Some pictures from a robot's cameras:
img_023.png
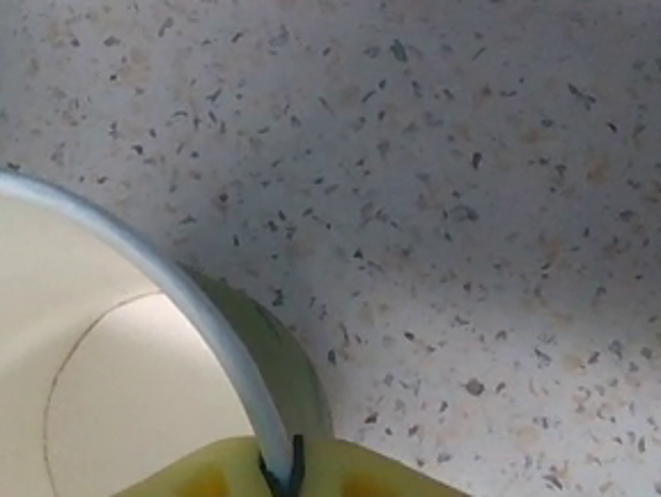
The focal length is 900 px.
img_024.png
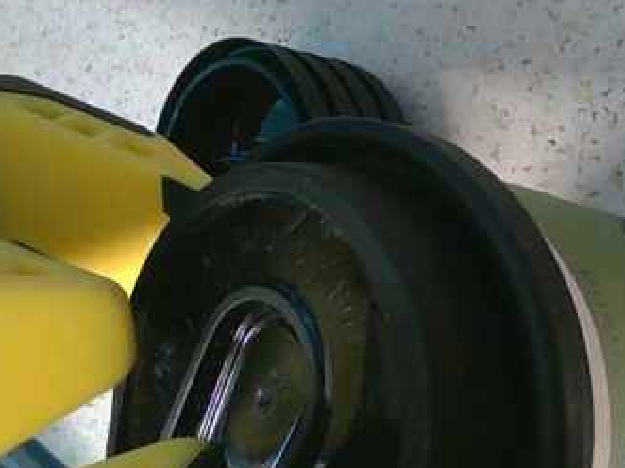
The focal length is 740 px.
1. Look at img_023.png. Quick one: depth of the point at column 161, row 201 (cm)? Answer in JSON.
{"result_cm": 20.4}
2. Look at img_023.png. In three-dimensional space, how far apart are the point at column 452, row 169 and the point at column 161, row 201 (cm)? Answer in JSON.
{"result_cm": 6.6}
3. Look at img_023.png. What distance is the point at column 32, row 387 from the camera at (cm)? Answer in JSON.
{"result_cm": 17.4}
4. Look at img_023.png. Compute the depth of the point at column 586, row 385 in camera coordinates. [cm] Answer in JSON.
{"result_cm": 19.4}
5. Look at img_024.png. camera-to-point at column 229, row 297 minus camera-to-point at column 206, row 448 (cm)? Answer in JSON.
{"result_cm": 2.5}
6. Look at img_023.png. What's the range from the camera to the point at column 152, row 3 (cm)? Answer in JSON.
{"result_cm": 20.5}
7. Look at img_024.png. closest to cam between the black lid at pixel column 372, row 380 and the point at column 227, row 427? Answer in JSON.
{"result": "black lid at pixel column 372, row 380"}
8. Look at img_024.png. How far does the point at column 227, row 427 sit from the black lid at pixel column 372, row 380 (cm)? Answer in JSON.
{"result_cm": 3.4}
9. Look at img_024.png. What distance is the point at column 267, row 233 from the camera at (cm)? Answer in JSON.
{"result_cm": 11.3}
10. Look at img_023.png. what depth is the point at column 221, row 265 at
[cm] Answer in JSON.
{"result_cm": 20.2}
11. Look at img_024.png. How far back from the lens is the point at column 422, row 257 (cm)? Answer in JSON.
{"result_cm": 9.2}
